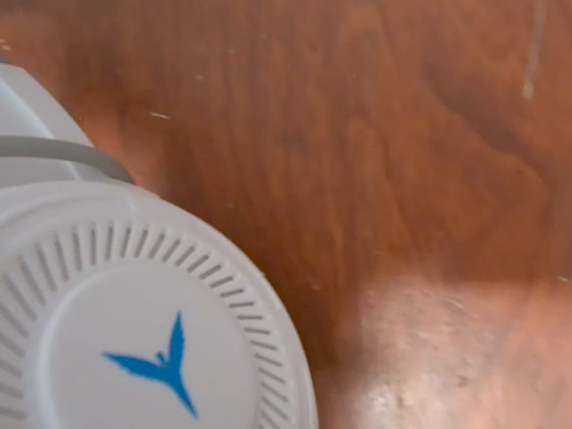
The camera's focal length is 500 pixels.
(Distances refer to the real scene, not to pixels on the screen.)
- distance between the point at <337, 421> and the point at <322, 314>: 3 cm
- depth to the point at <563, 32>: 10 cm
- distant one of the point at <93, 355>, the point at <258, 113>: the point at <258, 113>
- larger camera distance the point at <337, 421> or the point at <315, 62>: the point at <337, 421>
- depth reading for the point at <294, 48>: 13 cm
